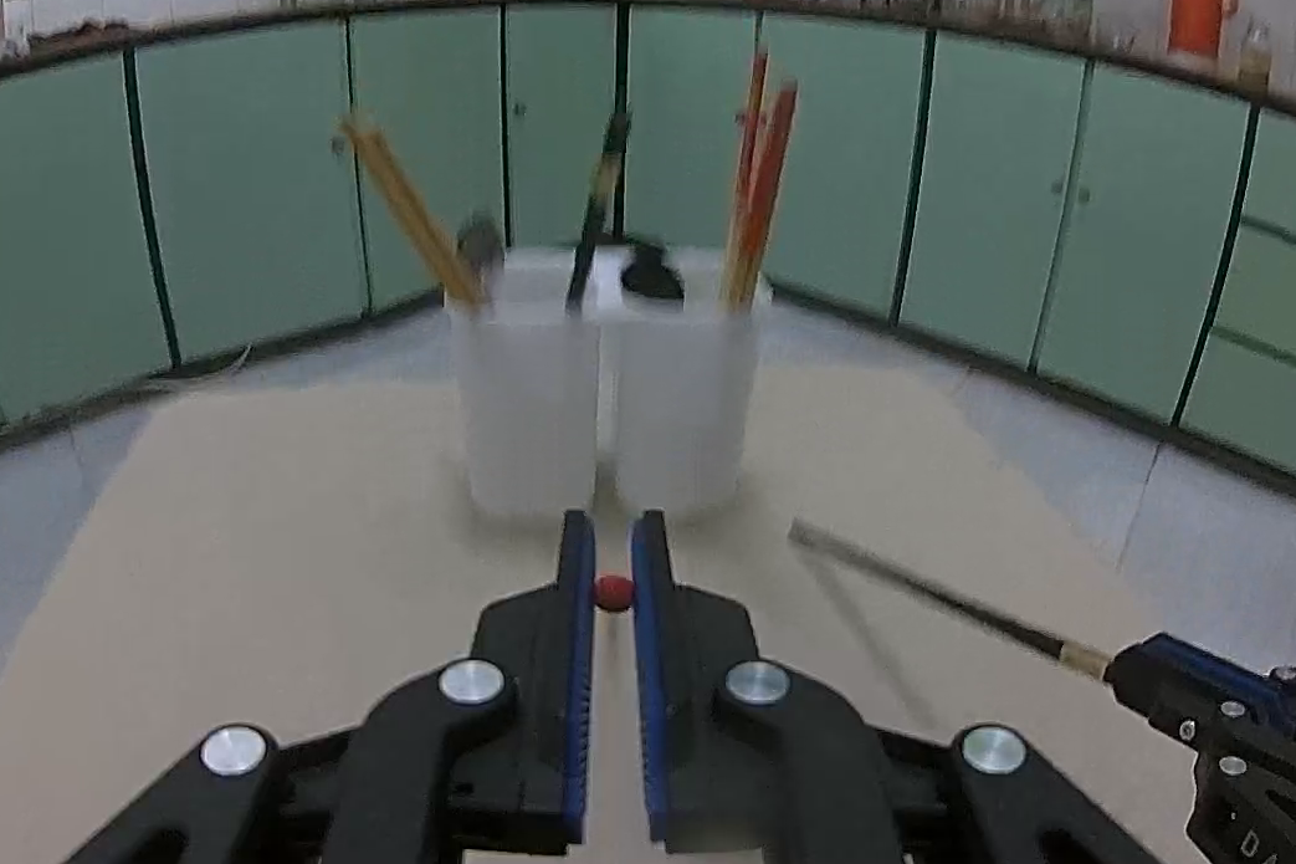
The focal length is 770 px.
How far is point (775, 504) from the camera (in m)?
0.41
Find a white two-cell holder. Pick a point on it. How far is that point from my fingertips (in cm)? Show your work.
Where the fingertips would meet: at (609, 552), depth ~ 13.1 cm
White two-cell holder: at (527, 358), depth ~ 34.6 cm
Ahead = object depth - fingertip depth = 34.6 - 13.1 = 21.5 cm
Right of the fingertips ~ -3.8 cm
Down from the fingertips ~ -3.2 cm
Distance = sqrt(ahead**2 + right**2 + down**2) = sqrt(21.5**2 + (-3.8)**2 + (-3.2)**2) = 22.1 cm
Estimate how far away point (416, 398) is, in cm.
50.6
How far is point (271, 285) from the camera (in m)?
1.59
